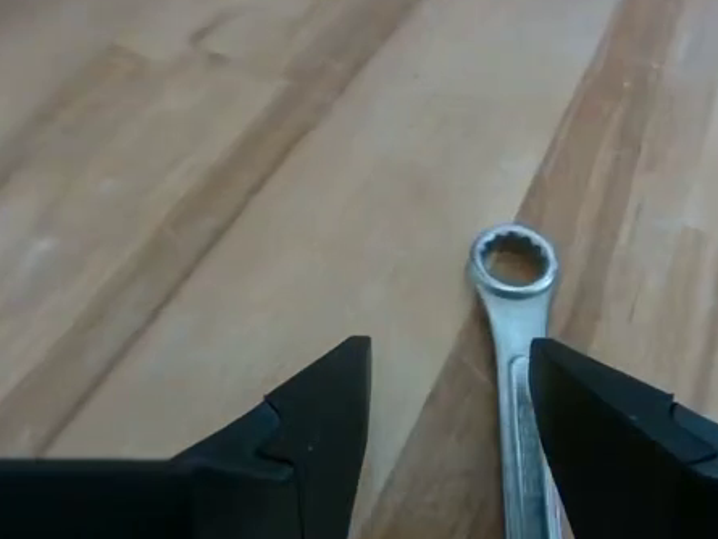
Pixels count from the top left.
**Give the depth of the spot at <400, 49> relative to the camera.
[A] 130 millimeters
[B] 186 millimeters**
[B]

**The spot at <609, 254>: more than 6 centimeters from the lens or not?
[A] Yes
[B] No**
[A]

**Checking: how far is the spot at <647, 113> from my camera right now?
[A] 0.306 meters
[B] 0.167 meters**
[B]

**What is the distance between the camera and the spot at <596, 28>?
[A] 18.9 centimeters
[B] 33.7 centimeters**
[A]

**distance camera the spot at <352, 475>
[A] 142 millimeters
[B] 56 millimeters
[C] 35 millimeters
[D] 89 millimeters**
[D]

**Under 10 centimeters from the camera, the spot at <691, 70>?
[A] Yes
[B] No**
[B]

